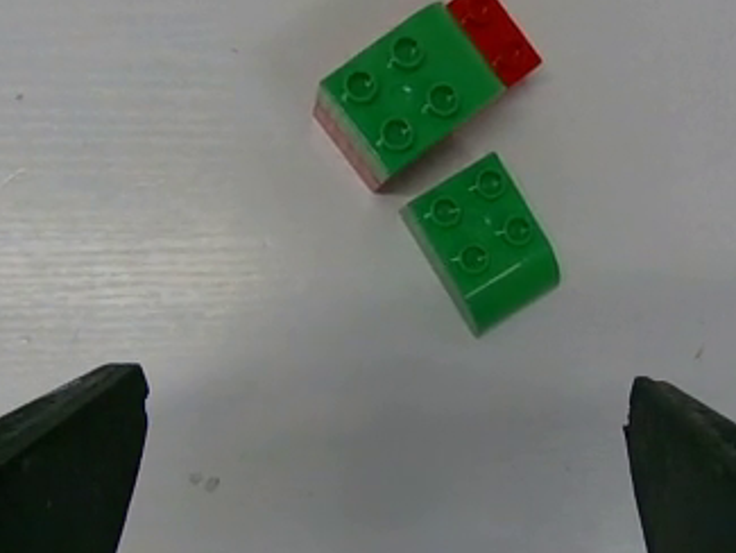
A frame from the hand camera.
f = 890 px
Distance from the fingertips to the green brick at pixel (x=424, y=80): 4.7in.
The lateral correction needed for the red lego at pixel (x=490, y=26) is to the right.
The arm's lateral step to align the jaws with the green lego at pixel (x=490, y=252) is 1.1in to the right.
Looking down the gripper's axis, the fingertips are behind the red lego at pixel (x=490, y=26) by 5.9in.
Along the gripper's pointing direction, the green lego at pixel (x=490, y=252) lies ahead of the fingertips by 3.7in.
